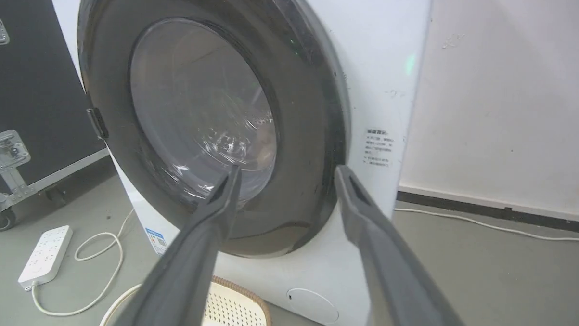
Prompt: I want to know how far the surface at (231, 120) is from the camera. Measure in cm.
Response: 39.1 cm

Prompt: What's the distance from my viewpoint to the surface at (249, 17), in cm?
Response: 22.3 cm

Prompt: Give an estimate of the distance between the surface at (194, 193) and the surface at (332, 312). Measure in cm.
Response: 36.5 cm

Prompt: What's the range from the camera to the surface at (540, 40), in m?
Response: 0.547 m

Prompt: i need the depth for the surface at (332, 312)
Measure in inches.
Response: 18.9 in

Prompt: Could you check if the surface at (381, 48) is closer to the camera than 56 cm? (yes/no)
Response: yes

